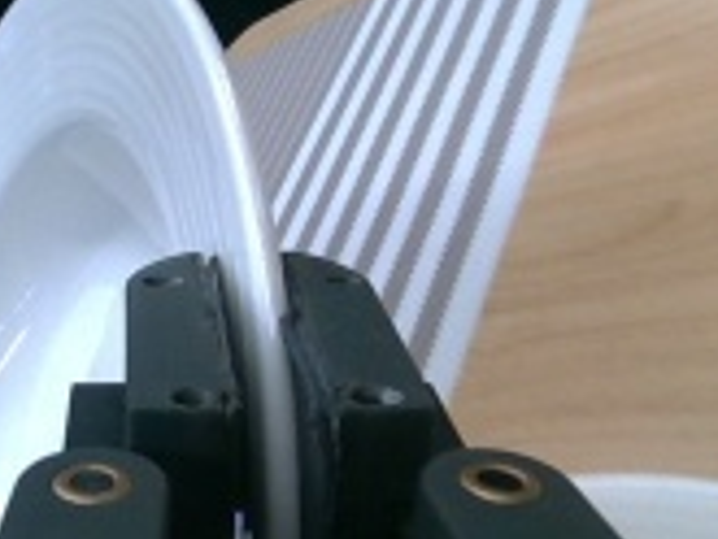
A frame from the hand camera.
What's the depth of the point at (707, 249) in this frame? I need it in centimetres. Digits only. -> 27.3
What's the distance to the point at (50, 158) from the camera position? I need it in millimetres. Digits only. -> 195
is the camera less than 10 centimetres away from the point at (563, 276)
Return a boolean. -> false
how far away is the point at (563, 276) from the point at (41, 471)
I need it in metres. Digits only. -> 0.246
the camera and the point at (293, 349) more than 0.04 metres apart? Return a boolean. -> true
